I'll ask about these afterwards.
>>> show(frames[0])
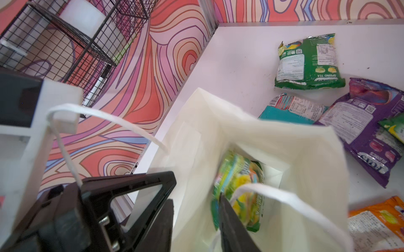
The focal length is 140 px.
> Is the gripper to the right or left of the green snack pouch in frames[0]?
Left.
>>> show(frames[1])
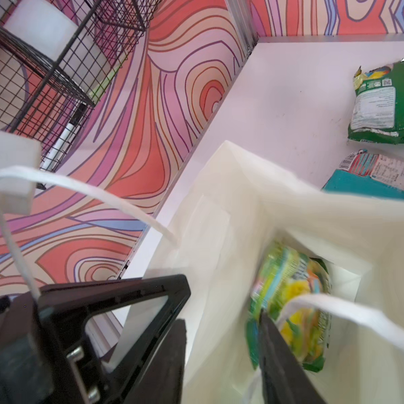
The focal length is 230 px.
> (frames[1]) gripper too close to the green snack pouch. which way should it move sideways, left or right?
Left.
